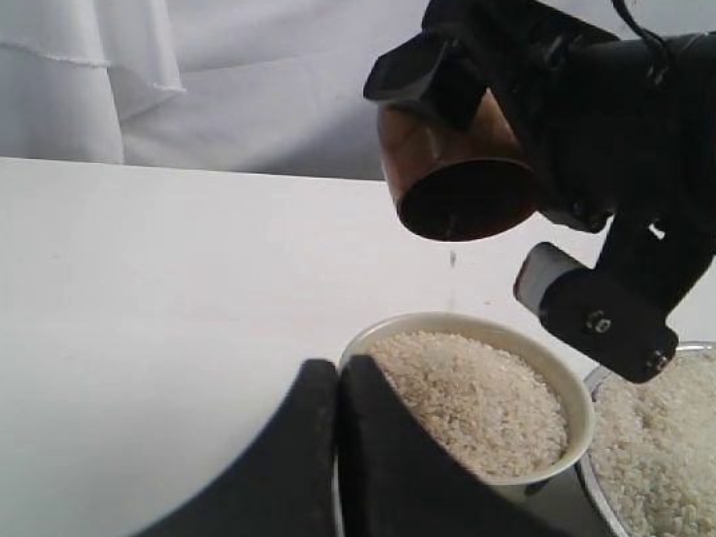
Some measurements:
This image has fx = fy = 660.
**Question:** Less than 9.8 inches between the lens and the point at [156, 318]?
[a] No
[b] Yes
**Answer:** [a] No

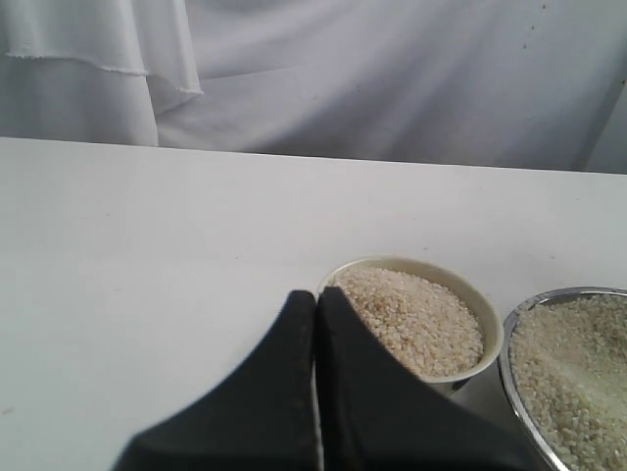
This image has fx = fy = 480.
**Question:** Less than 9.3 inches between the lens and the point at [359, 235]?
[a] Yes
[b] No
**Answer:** [b] No

